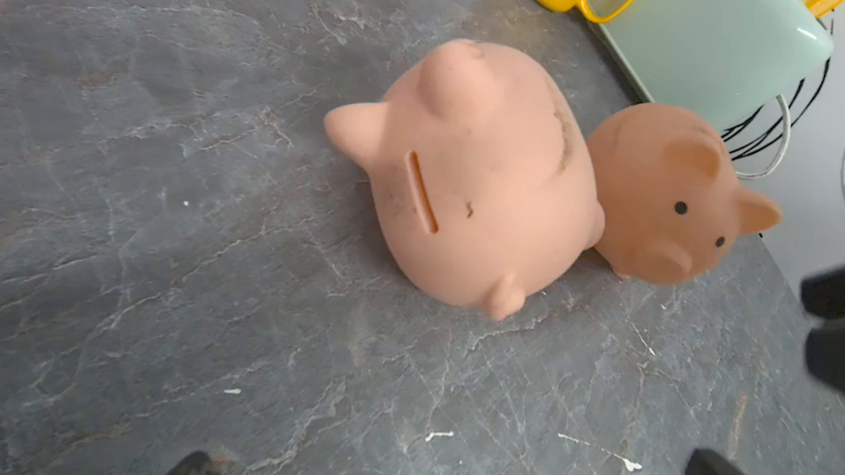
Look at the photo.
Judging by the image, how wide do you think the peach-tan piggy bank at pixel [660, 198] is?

I'd estimate 9.9 cm.

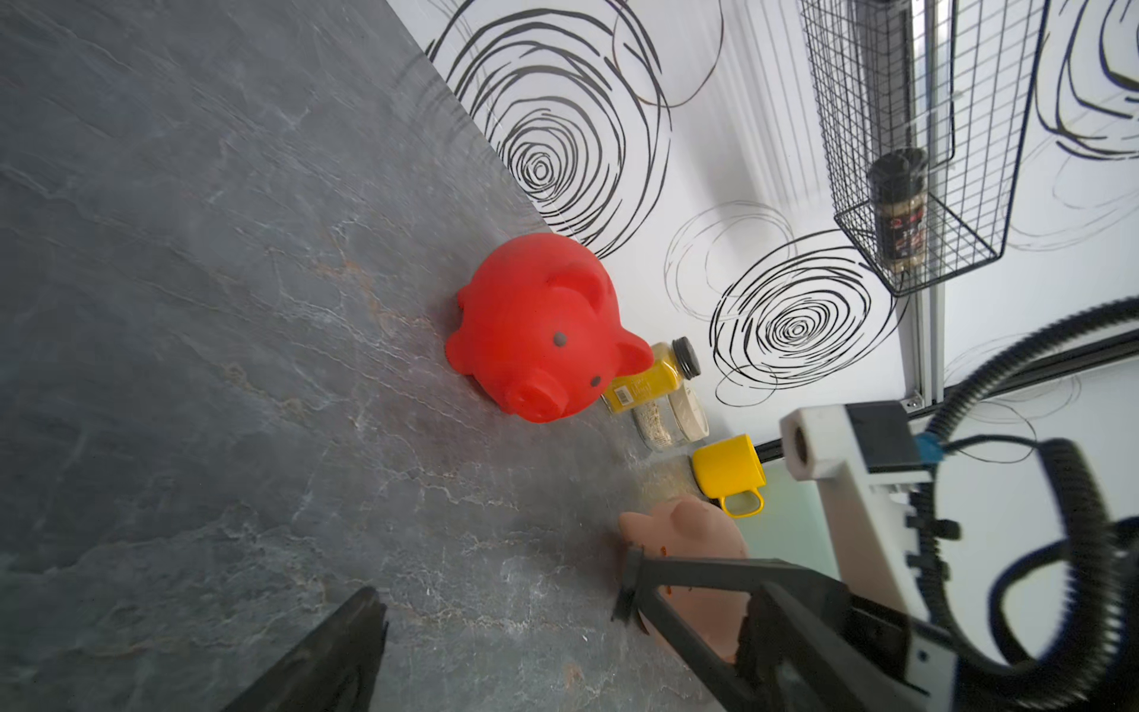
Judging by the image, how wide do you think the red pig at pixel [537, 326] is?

I'd estimate 10.0 cm.

